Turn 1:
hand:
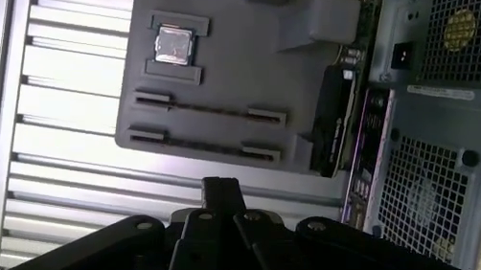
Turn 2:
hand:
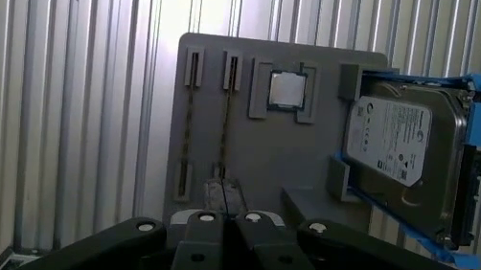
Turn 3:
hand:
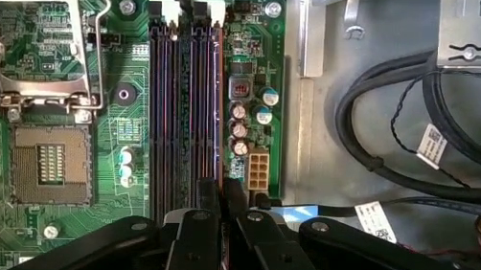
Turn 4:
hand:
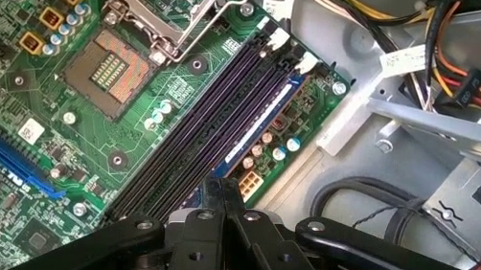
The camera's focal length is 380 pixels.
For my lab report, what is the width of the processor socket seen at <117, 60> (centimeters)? ~4.0 centimeters
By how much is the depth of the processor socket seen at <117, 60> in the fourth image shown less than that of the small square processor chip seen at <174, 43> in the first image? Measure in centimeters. 13.3 centimeters
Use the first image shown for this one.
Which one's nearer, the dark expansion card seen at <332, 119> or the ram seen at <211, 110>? the dark expansion card
